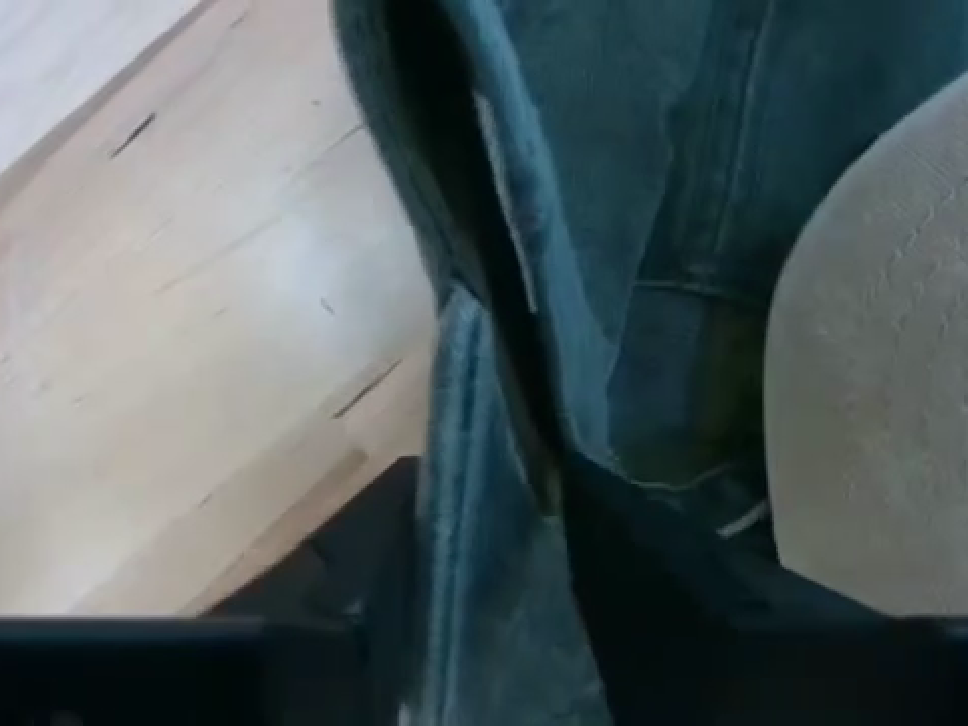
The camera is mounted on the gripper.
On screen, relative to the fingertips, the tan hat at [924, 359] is higher.
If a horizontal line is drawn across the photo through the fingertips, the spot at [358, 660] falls below it.
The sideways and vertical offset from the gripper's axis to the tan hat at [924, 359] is 7.0 cm to the right and 2.0 cm up.
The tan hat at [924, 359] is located 7.3 cm from the end effector's fingertips.
